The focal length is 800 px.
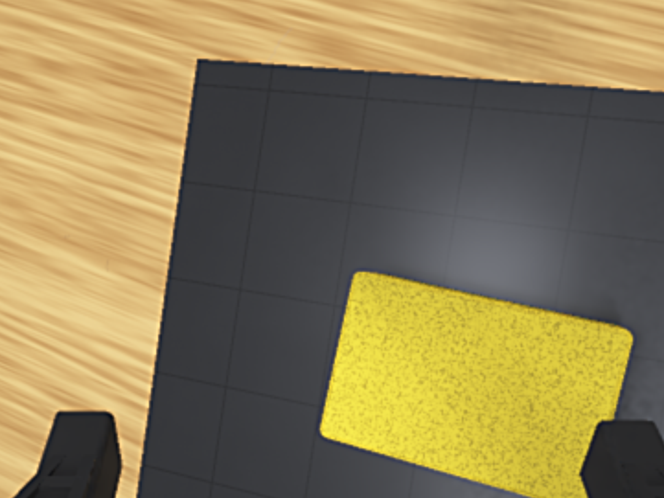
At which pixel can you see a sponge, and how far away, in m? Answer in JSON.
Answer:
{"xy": [473, 384], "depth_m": 0.297}

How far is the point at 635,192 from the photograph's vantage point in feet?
1.066

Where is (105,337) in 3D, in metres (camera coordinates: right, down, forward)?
(-0.111, 0.043, 0.387)

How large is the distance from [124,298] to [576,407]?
21.4 centimetres

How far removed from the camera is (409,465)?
34.3 centimetres

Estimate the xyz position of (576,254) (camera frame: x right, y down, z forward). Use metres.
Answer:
(0.098, 0.003, 0.329)

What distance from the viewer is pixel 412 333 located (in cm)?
30.4

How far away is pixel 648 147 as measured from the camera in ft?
1.064

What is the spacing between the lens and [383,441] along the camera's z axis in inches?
12.01

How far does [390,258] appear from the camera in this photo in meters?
0.350

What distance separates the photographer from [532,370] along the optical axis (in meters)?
0.292

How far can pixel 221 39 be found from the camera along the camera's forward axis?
378 millimetres
